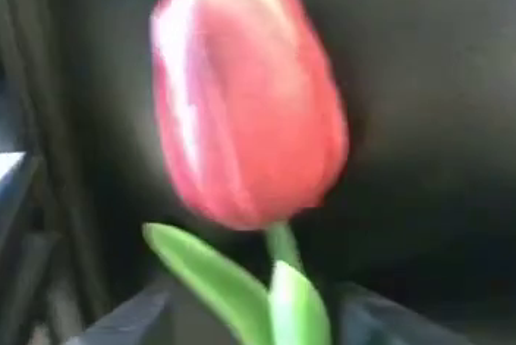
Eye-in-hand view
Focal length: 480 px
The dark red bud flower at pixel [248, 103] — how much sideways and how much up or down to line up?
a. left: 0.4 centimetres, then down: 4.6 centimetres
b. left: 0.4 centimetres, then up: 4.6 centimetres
b
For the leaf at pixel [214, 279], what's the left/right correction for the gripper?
left: 0.9 centimetres
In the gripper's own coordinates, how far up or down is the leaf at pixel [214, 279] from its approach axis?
up: 0.4 centimetres
